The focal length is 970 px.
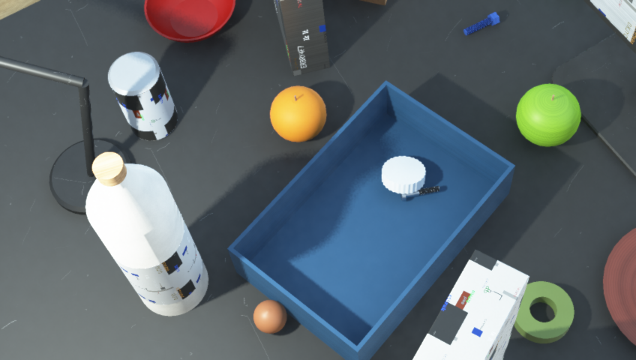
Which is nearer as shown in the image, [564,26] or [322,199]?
[322,199]

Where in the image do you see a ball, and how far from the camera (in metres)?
[270, 316], 1.143 metres

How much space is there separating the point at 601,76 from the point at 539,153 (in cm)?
14.3

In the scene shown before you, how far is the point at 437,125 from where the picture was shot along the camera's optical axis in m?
1.22

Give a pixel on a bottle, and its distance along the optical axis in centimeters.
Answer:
(146,235), 99.3 centimeters

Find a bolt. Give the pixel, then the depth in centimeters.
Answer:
[483,23], 134.6 centimeters

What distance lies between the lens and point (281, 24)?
1.31m

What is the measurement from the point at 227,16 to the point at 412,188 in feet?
1.24

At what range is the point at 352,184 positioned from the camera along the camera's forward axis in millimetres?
1256

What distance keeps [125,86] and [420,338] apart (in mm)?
477

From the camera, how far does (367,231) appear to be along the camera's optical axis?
4.015ft

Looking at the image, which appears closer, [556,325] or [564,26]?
[556,325]

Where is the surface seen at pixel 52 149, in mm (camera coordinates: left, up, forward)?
(361, 41, 1318)

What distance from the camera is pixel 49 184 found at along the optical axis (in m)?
1.28

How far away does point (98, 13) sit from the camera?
1.42 m

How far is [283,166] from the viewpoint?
127.9cm

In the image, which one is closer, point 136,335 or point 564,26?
point 136,335

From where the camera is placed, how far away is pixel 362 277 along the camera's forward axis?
3.922ft

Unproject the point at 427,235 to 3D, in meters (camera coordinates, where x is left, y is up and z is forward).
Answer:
(-0.138, -0.069, 1.215)

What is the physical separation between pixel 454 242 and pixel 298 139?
0.826 ft
